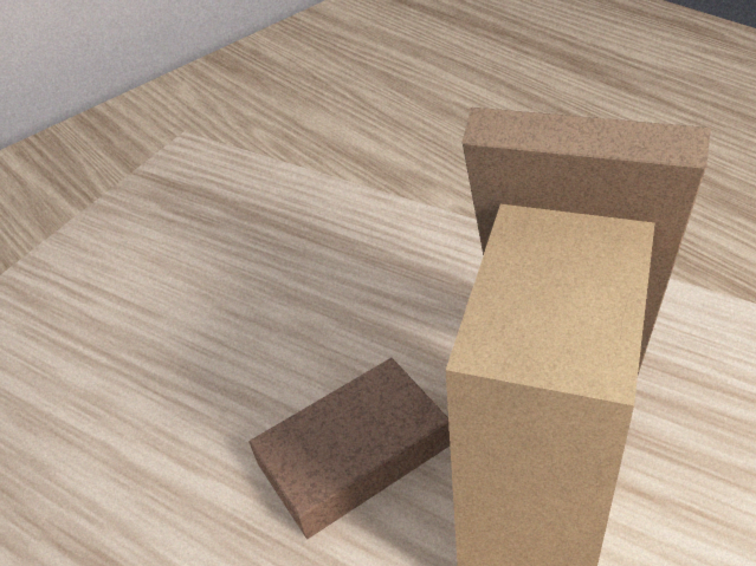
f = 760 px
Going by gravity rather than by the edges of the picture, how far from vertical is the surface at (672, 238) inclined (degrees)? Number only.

21

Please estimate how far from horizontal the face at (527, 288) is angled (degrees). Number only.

0

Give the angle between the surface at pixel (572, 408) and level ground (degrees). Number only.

90

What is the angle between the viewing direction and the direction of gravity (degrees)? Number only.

46

